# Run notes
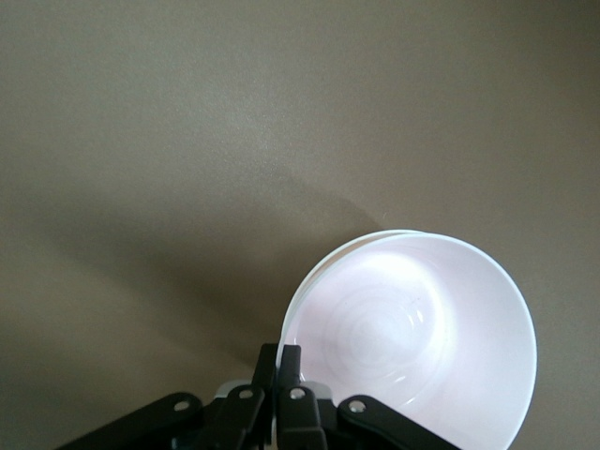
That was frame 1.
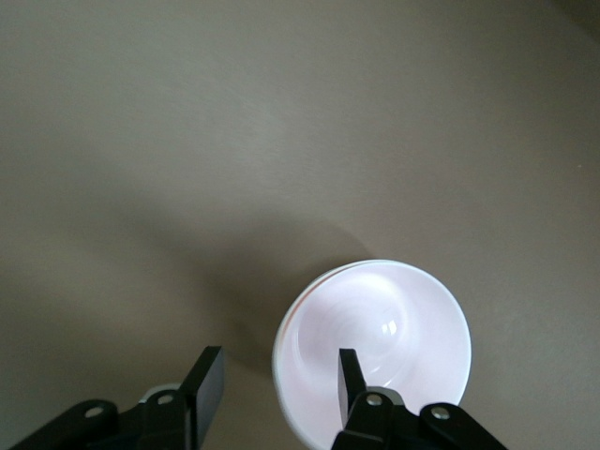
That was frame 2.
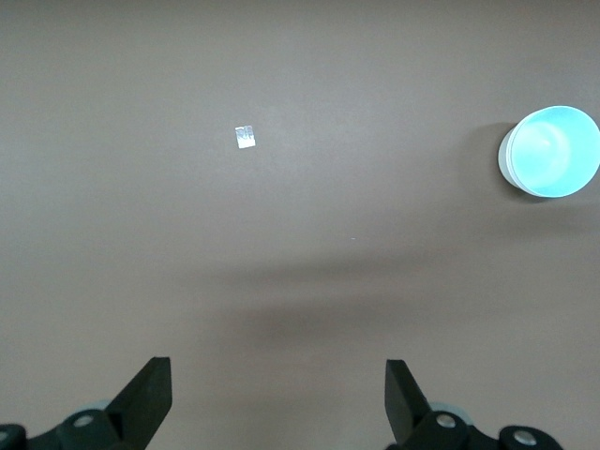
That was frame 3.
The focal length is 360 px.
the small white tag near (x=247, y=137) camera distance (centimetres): 52.7
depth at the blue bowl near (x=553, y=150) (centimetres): 52.3
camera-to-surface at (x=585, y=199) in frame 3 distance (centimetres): 53.8
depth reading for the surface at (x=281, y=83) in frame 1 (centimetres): 20.4
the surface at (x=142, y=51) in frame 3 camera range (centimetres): 51.2
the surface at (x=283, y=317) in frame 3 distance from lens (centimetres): 56.8
